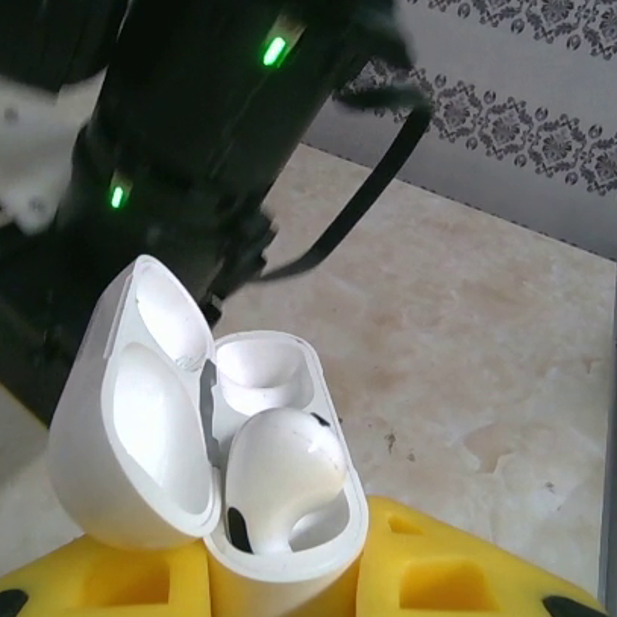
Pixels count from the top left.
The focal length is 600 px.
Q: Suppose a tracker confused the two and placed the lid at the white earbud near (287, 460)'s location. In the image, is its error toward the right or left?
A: Right
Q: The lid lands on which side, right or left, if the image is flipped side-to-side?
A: Right
